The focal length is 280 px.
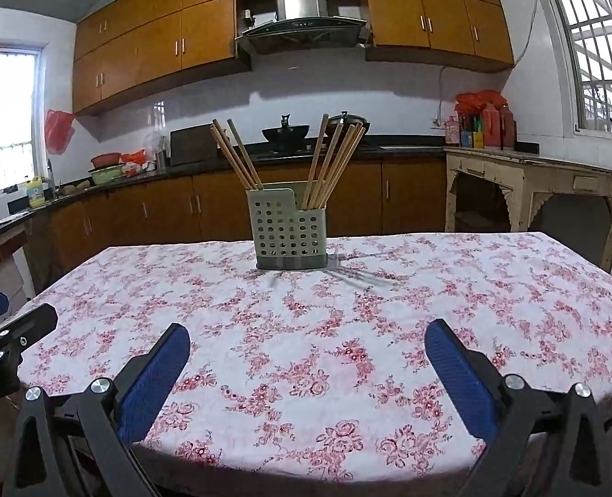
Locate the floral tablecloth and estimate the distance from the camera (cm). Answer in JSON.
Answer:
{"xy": [355, 321], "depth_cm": 34.4}

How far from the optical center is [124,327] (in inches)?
13.37

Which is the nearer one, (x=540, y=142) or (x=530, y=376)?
(x=530, y=376)

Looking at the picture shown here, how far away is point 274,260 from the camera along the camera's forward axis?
49.9 centimetres

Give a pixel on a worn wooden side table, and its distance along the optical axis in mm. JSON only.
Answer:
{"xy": [538, 179], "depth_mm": 724}

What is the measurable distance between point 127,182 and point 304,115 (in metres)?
1.38

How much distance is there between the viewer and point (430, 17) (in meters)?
1.29

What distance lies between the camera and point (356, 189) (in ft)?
5.24

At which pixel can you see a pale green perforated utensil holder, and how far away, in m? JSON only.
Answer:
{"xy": [289, 230], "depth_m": 0.474}

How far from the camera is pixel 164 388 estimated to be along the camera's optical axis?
3.30 inches

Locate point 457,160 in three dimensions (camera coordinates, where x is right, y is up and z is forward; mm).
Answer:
(799, 463, 1297)

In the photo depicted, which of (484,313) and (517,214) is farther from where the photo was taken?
(517,214)

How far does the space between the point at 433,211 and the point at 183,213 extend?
1.57m

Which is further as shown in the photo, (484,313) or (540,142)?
(540,142)

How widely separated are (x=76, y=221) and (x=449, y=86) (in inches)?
113.81

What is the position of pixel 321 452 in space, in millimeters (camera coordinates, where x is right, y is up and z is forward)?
(11, -160, 181)

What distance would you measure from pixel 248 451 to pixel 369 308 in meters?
0.24

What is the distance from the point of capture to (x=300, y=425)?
8.19 inches

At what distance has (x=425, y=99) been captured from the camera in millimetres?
1846

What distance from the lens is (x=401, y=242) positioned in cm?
57.9
